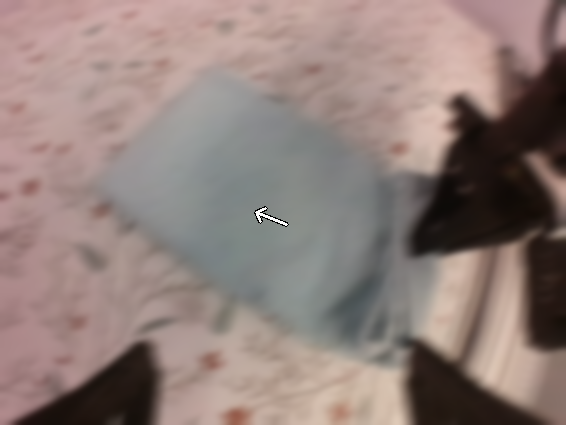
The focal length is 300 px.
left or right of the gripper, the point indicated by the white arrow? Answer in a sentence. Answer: Measured against the claw, the point indicated by the white arrow lies left.
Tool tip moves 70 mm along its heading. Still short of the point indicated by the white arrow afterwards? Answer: Yes.
